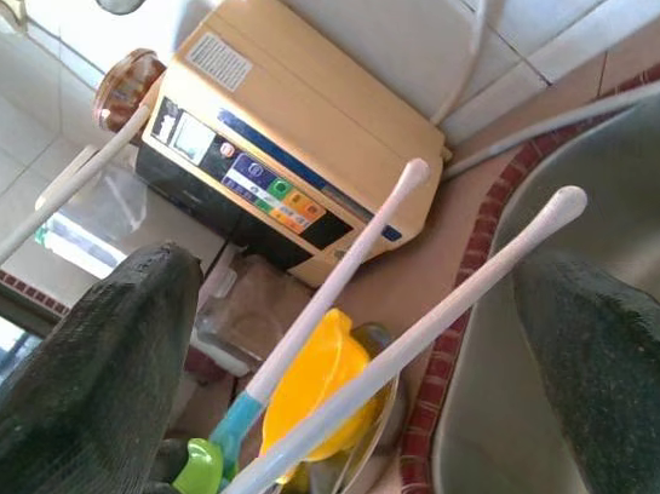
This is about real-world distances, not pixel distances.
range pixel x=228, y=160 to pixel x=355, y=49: 7.3 inches
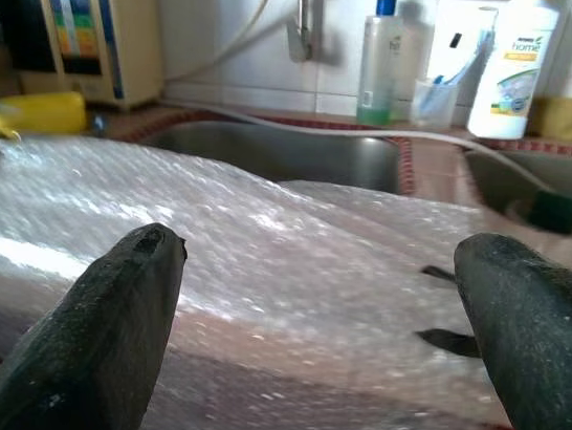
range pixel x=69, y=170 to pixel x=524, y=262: 17.0 inches
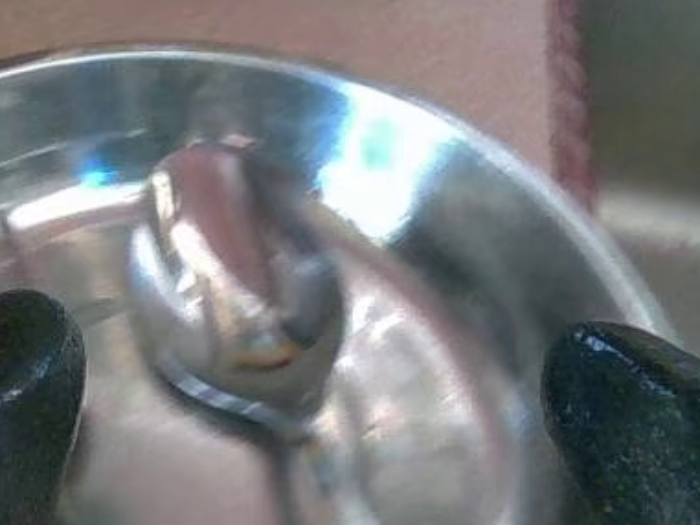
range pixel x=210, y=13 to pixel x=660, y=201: 10.9 inches
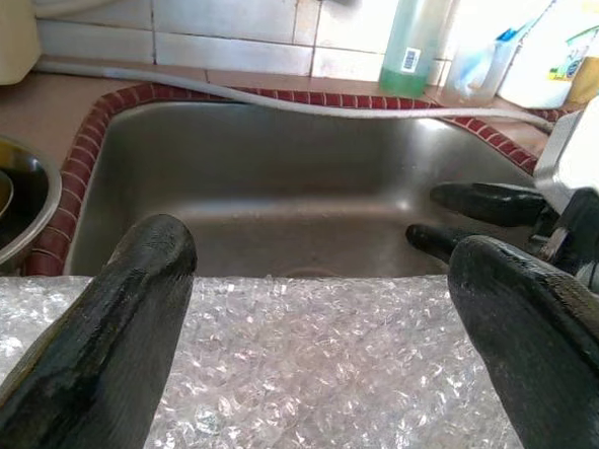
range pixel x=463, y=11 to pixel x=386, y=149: 8.8 inches
